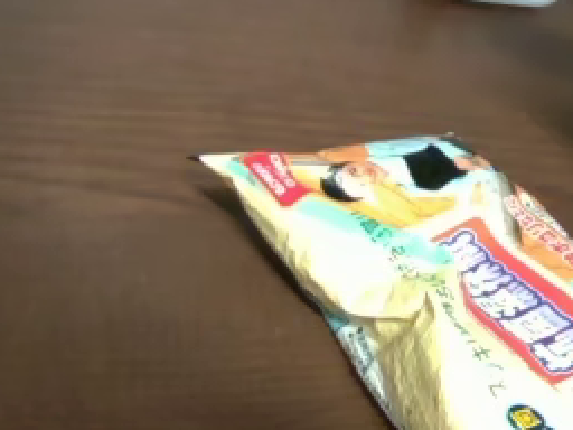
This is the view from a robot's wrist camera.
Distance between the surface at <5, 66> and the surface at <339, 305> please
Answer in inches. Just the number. 8.5
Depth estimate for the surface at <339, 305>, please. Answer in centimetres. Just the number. 25.4
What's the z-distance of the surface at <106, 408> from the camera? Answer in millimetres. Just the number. 248
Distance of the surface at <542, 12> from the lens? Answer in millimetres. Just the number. 481
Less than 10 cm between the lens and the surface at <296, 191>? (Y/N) N.
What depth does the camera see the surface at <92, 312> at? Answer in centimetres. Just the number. 27.5
